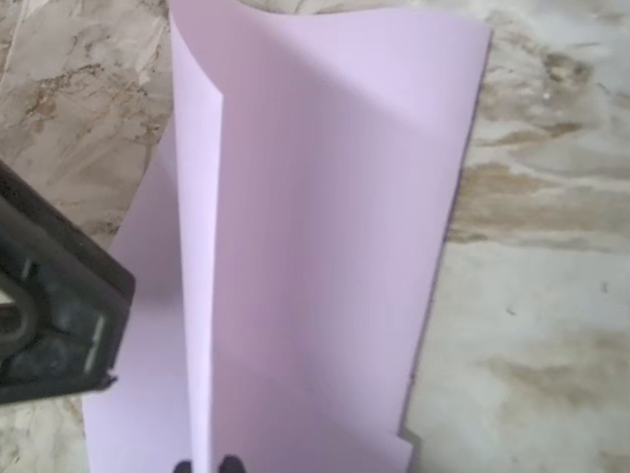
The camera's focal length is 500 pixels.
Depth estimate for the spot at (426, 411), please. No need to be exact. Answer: 0.11 metres
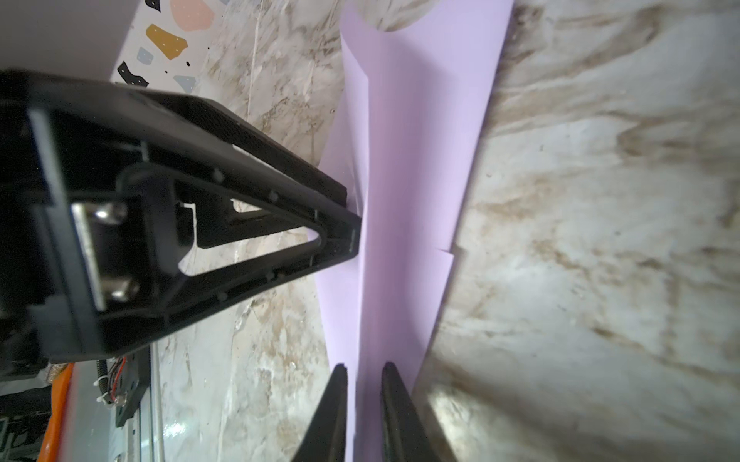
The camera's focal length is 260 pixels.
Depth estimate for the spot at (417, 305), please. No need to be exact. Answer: 0.10 metres
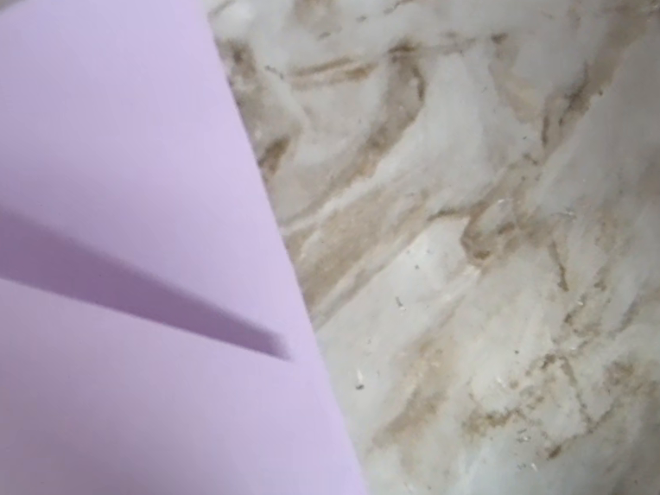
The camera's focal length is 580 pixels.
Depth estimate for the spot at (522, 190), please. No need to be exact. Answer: 0.13 metres
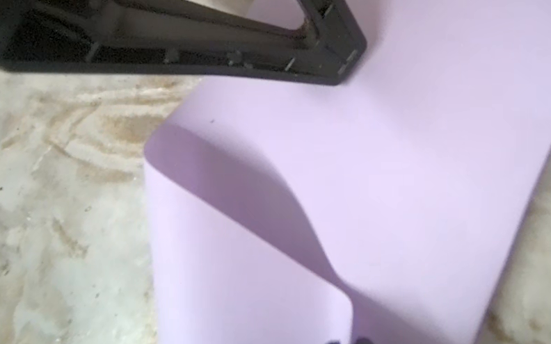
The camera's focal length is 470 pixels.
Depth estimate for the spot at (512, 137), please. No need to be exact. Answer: 0.10 metres
